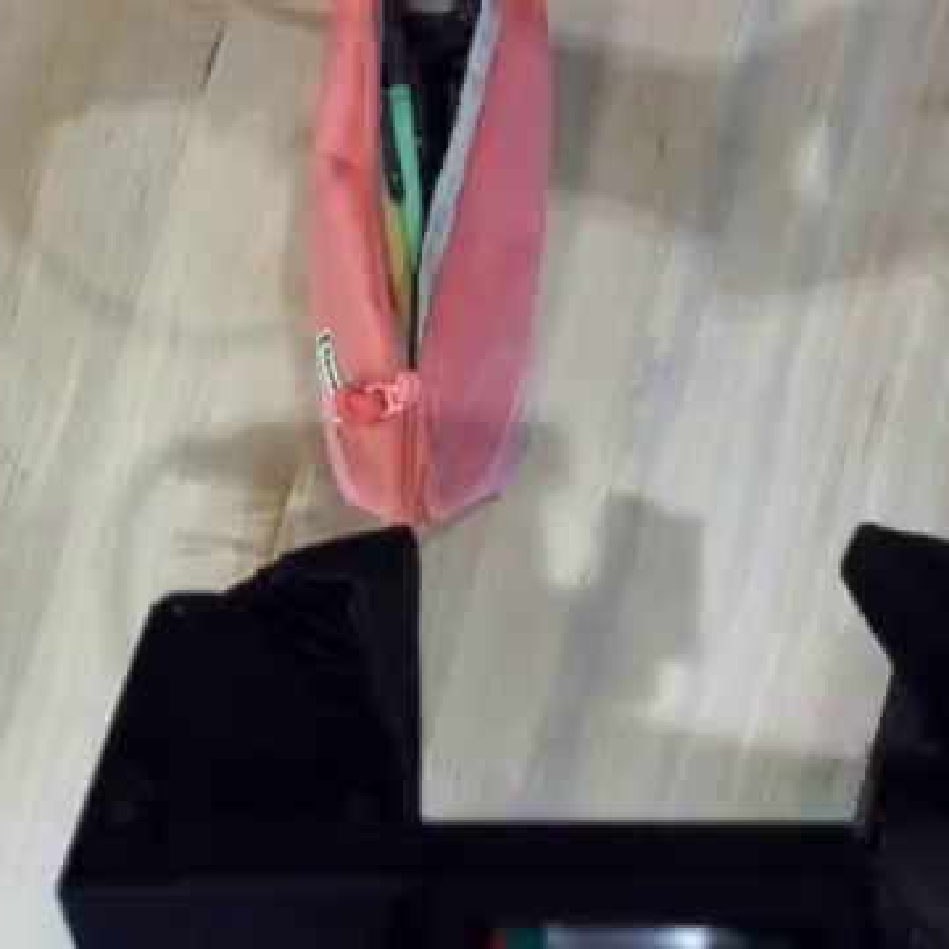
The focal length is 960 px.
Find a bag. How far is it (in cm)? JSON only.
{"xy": [417, 378], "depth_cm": 34.3}
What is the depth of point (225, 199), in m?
0.438
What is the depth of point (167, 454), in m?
0.433
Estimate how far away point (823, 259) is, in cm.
44.7
